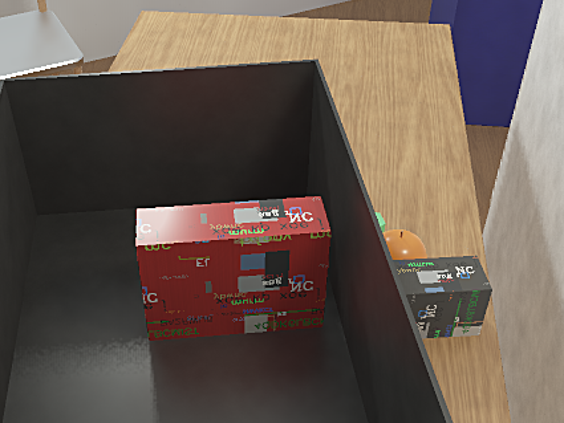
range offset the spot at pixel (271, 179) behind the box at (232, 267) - 0.252 meters
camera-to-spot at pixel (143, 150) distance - 1.010 meters
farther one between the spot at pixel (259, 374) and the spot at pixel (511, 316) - The spot at pixel (511, 316)
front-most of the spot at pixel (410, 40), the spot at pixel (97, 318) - The spot at pixel (97, 318)
